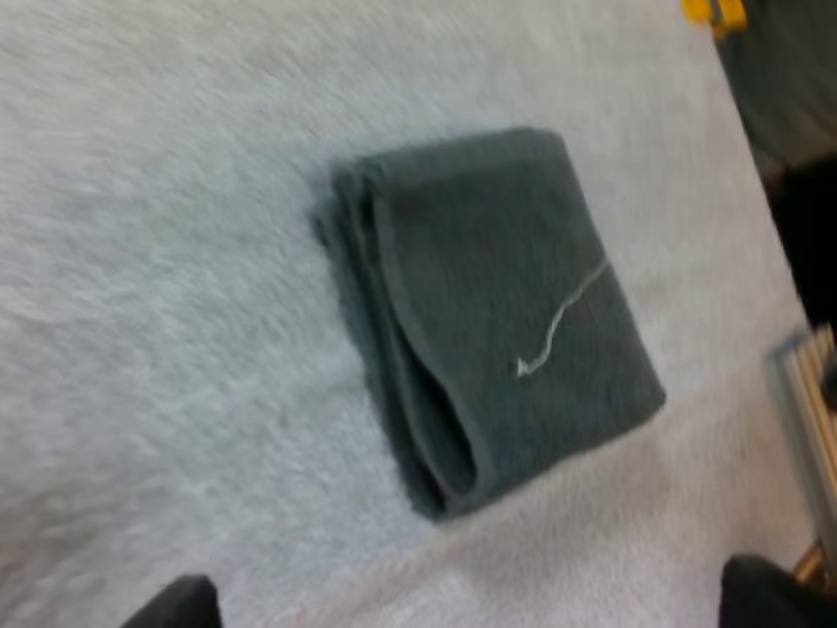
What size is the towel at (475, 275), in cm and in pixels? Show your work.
Physical size ≈ 14.5 cm
Edge pixels: (429, 147), (545, 468)
Size in the image = √((545 - 429)² + (468 - 147)²) = 341 px
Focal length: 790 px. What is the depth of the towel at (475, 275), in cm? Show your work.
Depth = focal length × physical size / size in the image = 790 × 14.5 / 341 = 33.6 cm
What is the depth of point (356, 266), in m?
0.32
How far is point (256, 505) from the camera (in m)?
0.28
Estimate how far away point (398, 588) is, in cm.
30.7
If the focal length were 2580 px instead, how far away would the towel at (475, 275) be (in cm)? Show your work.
Depth = focal length × physical size / size in the image = 2580 × 14.5 / 341 = 109.7 cm
